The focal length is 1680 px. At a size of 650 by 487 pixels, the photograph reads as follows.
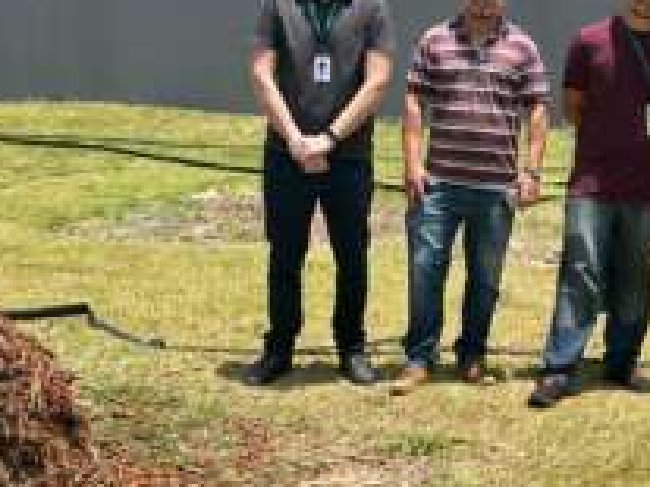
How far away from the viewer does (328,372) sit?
6093 millimetres

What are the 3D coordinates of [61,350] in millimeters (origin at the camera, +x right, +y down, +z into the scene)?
(-975, 401, 6478)

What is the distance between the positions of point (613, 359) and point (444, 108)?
42.1 inches

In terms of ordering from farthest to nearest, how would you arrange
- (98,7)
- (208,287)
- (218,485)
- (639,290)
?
(98,7), (208,287), (639,290), (218,485)

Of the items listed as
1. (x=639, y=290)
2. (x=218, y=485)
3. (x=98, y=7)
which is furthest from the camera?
(x=98, y=7)

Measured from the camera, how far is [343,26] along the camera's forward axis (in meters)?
5.68

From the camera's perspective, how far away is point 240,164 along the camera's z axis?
1215cm

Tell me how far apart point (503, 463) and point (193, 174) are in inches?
275

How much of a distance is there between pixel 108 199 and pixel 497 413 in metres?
5.68

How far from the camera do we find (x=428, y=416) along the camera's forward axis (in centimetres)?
546

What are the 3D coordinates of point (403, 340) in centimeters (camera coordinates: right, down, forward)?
(30, 38, 651)

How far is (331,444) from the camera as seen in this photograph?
5204mm

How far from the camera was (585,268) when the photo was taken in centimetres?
558

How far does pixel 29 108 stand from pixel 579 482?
12048 mm

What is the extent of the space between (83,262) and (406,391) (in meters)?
3.28

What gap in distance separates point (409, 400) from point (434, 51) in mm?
1174

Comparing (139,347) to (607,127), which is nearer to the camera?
(607,127)

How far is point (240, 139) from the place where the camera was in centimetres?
1381

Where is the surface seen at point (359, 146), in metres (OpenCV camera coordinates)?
(0.12, -0.33, 5.75)

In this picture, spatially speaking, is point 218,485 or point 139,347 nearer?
point 218,485

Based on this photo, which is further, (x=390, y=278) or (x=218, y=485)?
(x=390, y=278)

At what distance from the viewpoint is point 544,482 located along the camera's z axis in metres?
4.74

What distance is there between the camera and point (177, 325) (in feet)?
23.3
